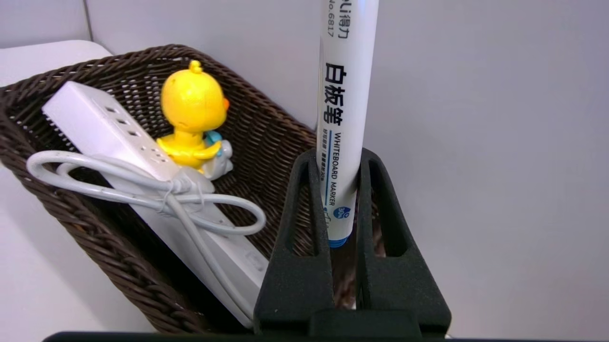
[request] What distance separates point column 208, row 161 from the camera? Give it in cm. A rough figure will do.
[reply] Looks like 30 cm.
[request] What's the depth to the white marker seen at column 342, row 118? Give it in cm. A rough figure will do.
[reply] About 11 cm from the camera.
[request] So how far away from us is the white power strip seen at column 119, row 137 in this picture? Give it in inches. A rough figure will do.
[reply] It's about 9 in away.
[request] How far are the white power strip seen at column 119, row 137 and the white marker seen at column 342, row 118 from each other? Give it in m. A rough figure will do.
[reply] 0.20 m
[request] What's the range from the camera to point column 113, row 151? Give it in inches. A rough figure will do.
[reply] I'd say 9 in.
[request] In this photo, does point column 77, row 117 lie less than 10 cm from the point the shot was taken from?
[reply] no
